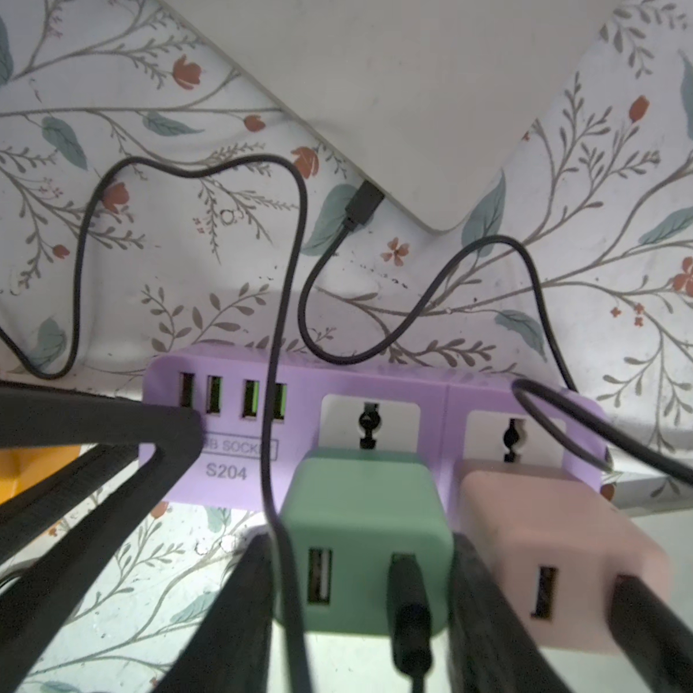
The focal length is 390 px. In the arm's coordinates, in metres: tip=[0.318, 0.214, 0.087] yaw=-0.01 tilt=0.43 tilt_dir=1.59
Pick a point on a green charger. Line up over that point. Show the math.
Green charger: pixel (363, 510)
Going straight down, the gripper lands at: (362, 561)
Gap right in the picture ≈ 0.001 m
Gap up in the picture ≈ 0.015 m
Picture right, in the arm's axes = (cos(yaw), sin(yaw)) = (cos(-0.01), sin(-0.01)) = (1.000, -0.010)
Picture up, in the arm's axes = (-sin(yaw), cos(yaw)) = (0.010, 1.000)
Move = gap right · picture right + gap up · picture up = 0.001 · (1.000, -0.010) + 0.015 · (0.010, 1.000) = (0.001, 0.015) m
New position = tip + move = (0.318, 0.214) + (0.001, 0.015) = (0.319, 0.229) m
Distance to move = √(0.001² + 0.015²) = 0.015 m
Lined up already (within 0.02 m)? 0.015 < 0.02, so yes
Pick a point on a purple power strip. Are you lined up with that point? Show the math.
Purple power strip: pixel (435, 390)
Going straight down, the gripper lands at: (362, 561)
Gap right in the picture ≈ 0.025 m
Gap up in the picture ≈ 0.033 m
Picture right, in the arm's axes = (cos(yaw), sin(yaw)) = (cos(-0.01), sin(-0.01)) = (1.000, -0.010)
Picture up, in the arm's axes = (-sin(yaw), cos(yaw)) = (0.010, 1.000)
Move = gap right · picture right + gap up · picture up = 0.025 · (1.000, -0.010) + 0.033 · (0.010, 1.000) = (0.025, 0.033) m
New position = tip + move = (0.318, 0.214) + (0.025, 0.033) = (0.343, 0.247) m
Distance to move = √(0.025² + 0.033²) = 0.041 m
Lined up (within 0.02 m)? 0.041 ≥ 0.02, so no
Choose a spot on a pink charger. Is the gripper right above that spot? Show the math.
Pink charger: pixel (555, 539)
Going straight down, the gripper lands at: (362, 561)
Gap right in the picture ≈ 0.047 m
Gap up in the picture ≈ 0.006 m
Picture right, in the arm's axes = (cos(yaw), sin(yaw)) = (cos(-0.01), sin(-0.01)) = (1.000, -0.010)
Picture up, in the arm's axes = (-sin(yaw), cos(yaw)) = (0.010, 1.000)
Move = gap right · picture right + gap up · picture up = 0.047 · (1.000, -0.010) + 0.006 · (0.010, 1.000) = (0.047, 0.006) m
New position = tip + move = (0.318, 0.214) + (0.047, 0.006) = (0.365, 0.220) m
Distance to move = √(0.047² + 0.006²) = 0.047 m
Lined up (within 0.02 m)? 0.047 ≥ 0.02, so no
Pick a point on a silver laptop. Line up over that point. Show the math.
Silver laptop: pixel (410, 89)
Going straight down, the gripper lands at: (362, 561)
Gap right in the picture ≈ 0.018 m
Gap up in the picture ≈ 0.138 m
Picture right, in the arm's axes = (cos(yaw), sin(yaw)) = (cos(-0.01), sin(-0.01)) = (1.000, -0.010)
Picture up, in the arm's axes = (-sin(yaw), cos(yaw)) = (0.010, 1.000)
Move = gap right · picture right + gap up · picture up = 0.018 · (1.000, -0.010) + 0.138 · (0.010, 1.000) = (0.019, 0.138) m
New position = tip + move = (0.318, 0.214) + (0.019, 0.138) = (0.337, 0.352) m
Distance to move = √(0.019² + 0.138²) = 0.139 m
Lined up already (within 0.02 m)? 0.139 ≥ 0.02, so no
